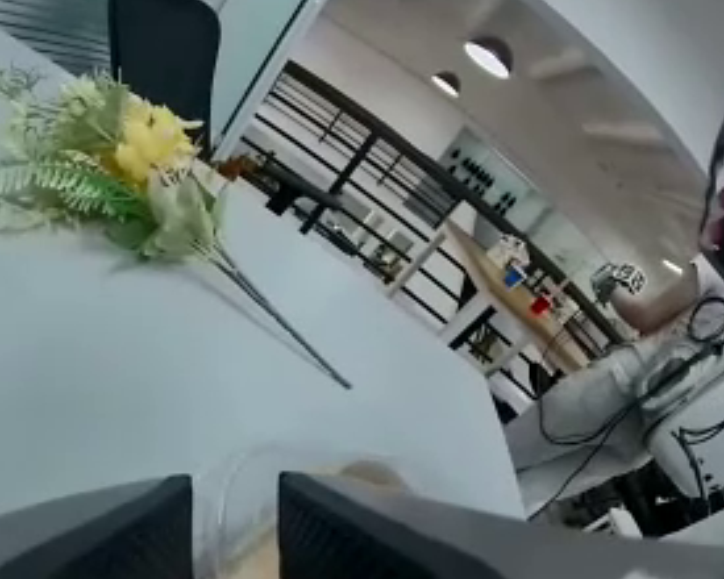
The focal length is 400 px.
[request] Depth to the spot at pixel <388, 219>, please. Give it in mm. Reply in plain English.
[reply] Relative to the camera, the spot at pixel <388, 219> sits at a depth of 3132 millimetres.
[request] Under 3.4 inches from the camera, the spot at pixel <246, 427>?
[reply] No.
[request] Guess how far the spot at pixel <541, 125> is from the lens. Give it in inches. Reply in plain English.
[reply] The depth of the spot at pixel <541, 125> is 171 inches.
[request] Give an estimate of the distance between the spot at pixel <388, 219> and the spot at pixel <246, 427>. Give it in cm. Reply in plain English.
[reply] A string stretched from the spot at pixel <388, 219> to the spot at pixel <246, 427> would measure 300 centimetres.
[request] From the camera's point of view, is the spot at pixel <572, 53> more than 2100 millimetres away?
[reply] Yes.
